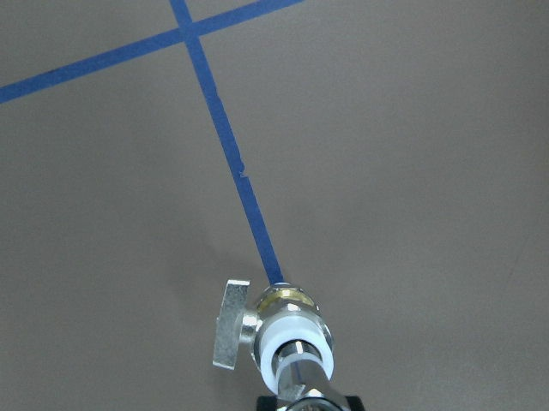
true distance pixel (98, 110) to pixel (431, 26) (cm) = 23.3
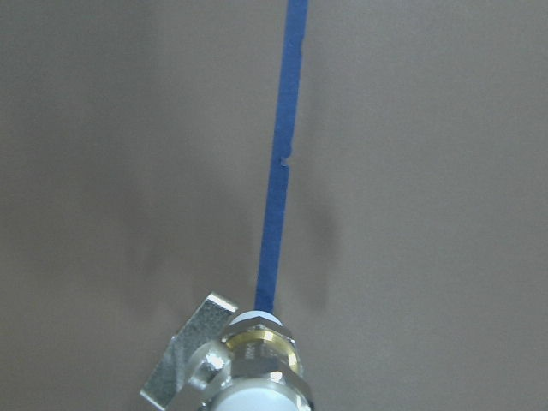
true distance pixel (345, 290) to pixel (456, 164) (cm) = 11.2
